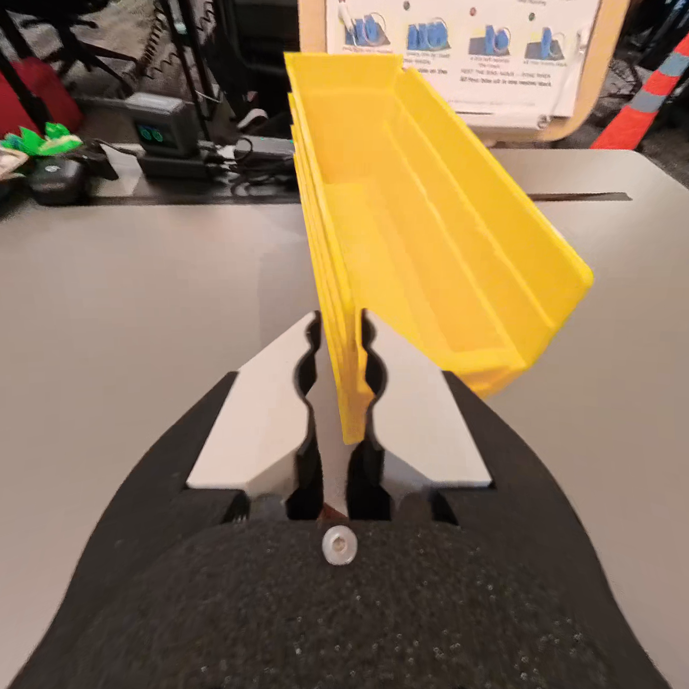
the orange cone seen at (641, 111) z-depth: 130.1 cm
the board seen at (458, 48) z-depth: 30.0 cm
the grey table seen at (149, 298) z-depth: 32.7 cm
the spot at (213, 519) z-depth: 5.7 cm
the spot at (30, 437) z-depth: 24.2 cm
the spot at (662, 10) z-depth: 327.3 cm
